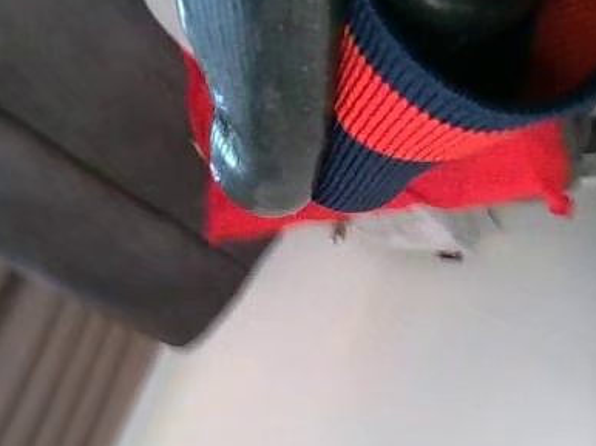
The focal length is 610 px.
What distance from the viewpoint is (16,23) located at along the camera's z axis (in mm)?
894

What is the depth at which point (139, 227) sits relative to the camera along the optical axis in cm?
104.0

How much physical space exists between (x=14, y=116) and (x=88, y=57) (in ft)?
0.458

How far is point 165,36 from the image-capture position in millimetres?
957

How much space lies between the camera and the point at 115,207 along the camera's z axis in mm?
1011

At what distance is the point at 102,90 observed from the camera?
951mm

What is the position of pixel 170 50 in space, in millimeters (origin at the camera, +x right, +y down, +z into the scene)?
(-197, -267, 965)

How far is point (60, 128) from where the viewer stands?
95.0 centimetres

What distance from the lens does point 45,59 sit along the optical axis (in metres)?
0.914

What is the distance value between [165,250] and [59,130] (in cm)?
26.2

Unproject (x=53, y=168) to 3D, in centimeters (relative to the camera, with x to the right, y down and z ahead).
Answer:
(-37.5, -8.3, 95.5)

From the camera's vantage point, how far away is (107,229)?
1017mm

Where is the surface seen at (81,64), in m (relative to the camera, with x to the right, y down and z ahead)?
(-0.322, -0.236, 0.929)

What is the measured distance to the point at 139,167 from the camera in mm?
1012
